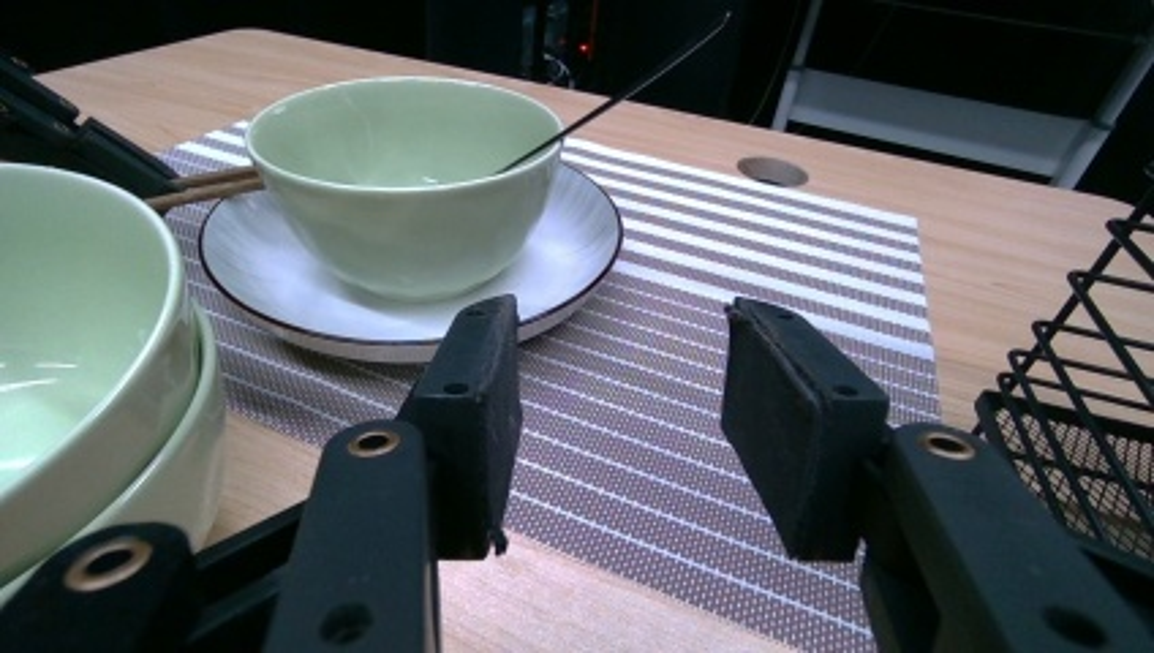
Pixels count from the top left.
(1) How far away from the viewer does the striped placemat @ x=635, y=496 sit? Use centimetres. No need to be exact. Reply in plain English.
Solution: Approximately 19 centimetres.
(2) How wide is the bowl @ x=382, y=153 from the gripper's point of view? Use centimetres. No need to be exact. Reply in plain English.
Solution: Best guess: 10 centimetres.
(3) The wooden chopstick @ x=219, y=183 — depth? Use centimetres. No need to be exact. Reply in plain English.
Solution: 26 centimetres or so.
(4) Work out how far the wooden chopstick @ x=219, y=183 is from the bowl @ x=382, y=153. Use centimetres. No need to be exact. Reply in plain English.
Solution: Looks like 7 centimetres.
